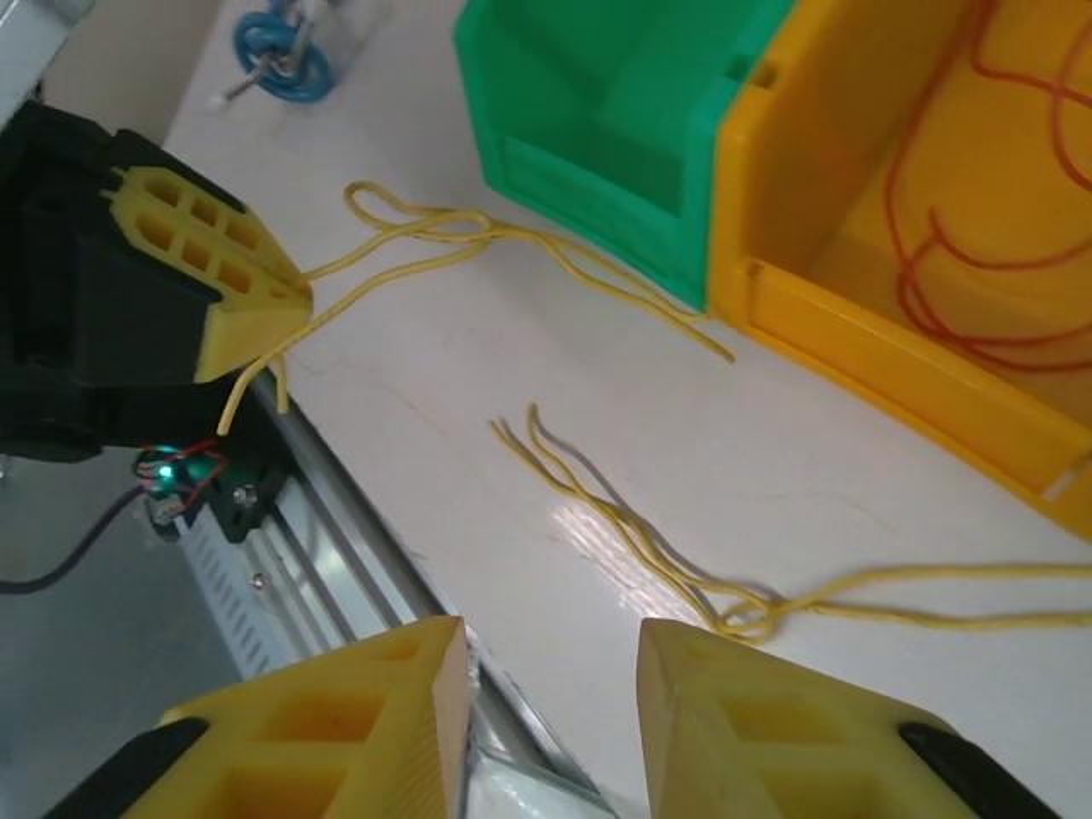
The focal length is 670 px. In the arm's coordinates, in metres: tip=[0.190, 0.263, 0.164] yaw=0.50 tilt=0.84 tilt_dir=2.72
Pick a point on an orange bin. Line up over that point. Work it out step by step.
Orange bin: pixel (853, 333)
Going straight down, the gripper lands at: (811, 578)
Offset right in the picture ≈ 0.025 m
Offset up in the picture ≈ 0.068 m
Picture right, in the arm's axes = (cos(yaw), sin(yaw)) = (cos(0.50), sin(0.50)) = (0.878, 0.479)
Picture up, in the arm's axes = (-sin(yaw), cos(yaw)) = (-0.479, 0.878)
Move = offset right * picture right + offset up * picture up = 0.025 * (0.878, 0.479) + 0.068 * (-0.479, 0.878) = (-0.011, 0.072) m
Target = tip + move = (0.190, 0.263) + (-0.011, 0.072) = (0.179, 0.335) m
Length of the move = sqrt((-0.011)^2 + 0.072^2) = 0.073 m
Lined up already (within 0.02 m)? 0.073 >= 0.02, so no
